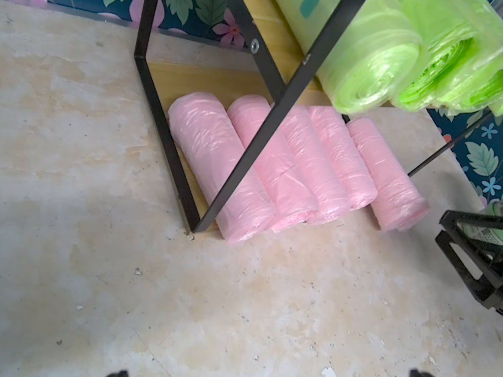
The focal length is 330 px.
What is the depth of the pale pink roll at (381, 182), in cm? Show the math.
Actual span ~ 12.1 cm
Opposite edges: (352, 139), (411, 226)
Apparent span = sqrt((411 - 352)**2 + (226 - 139)**2) = 105 px
Distance from the camera = focal length * actual span / apparent span = 330 * 12.1 / 105 = 38.0 cm
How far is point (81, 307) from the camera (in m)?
0.239
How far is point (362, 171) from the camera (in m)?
0.373
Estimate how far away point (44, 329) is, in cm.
22.3
